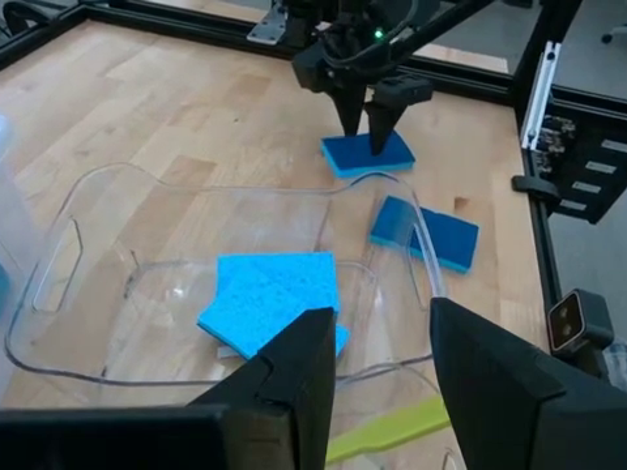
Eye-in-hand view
- the spot at (85,98) depth from viewpoint (centimetres): 57.4
- nearest to cam (the spot at (553,229)|the spot at (567,118)): spot at (553,229)
- point-to-point distance the spot at (85,98)–the spot at (491,256) (centimetres): 54.6
- the spot at (626,327) distance from viewpoint (centimetres): 141.7
- more distant: the spot at (491,256) or the spot at (375,345): spot at (491,256)
- estimated 3D distance, the spot at (375,345) to the spot at (626,327) (centimetres): 150.9
